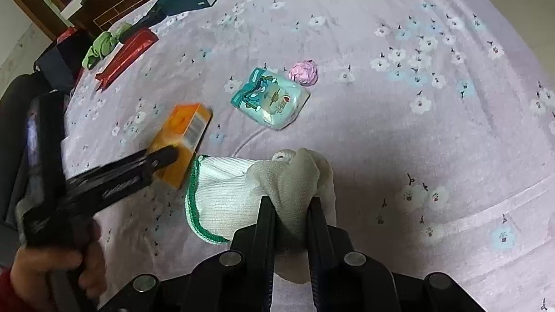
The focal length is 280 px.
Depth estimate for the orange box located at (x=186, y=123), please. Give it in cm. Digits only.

30.1

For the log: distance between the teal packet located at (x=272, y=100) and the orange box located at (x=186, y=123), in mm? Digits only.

108

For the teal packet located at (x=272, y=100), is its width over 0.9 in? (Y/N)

Y.

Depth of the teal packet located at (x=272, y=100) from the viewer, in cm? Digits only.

26.5

